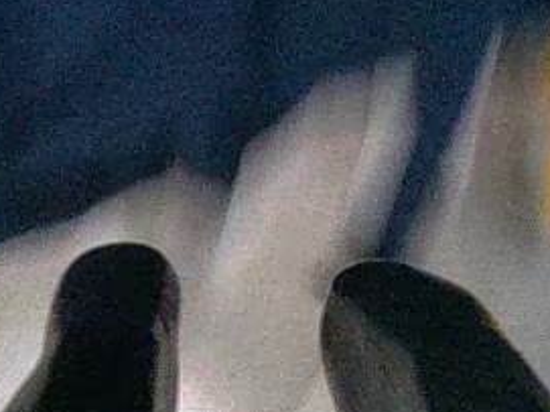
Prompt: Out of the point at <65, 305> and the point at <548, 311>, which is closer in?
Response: the point at <65, 305>

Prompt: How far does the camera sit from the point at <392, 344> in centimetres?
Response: 8 cm

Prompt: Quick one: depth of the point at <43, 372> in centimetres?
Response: 7 cm

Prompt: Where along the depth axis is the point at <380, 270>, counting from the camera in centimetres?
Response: 10 cm

